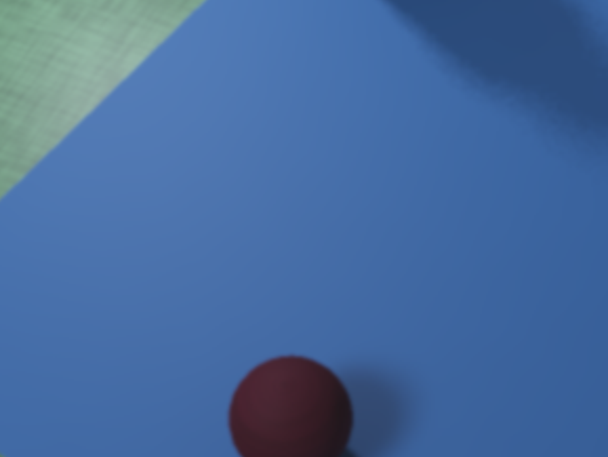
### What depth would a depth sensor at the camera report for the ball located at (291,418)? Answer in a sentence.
It's about 767 mm away.

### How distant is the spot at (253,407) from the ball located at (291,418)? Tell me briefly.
~14 mm

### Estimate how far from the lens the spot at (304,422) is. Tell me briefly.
Depth: 767 mm.

